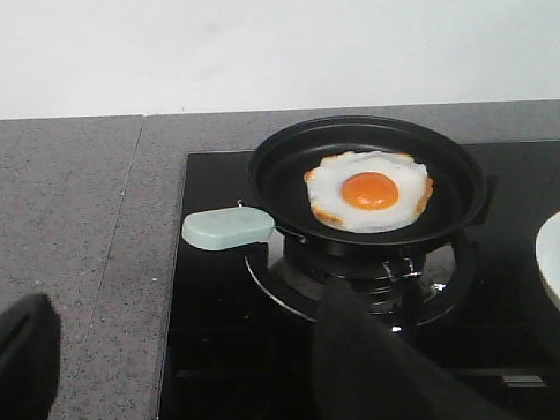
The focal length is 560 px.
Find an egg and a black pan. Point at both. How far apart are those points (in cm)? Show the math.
Egg: pixel (361, 190), depth ~ 41.0 cm
Black pan: pixel (295, 150), depth ~ 46.7 cm
Gap in the image plane ~ 5.2 cm
Depth gap = 46.7 - 41.0 = 5.7 cm
Total distance = sqrt(gap in the image plane**2 + depth gap**2) = sqrt(5.2**2 + 5.7**2) = 7.7 cm
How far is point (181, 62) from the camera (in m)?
0.66
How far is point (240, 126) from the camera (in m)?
0.67
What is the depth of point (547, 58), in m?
0.64
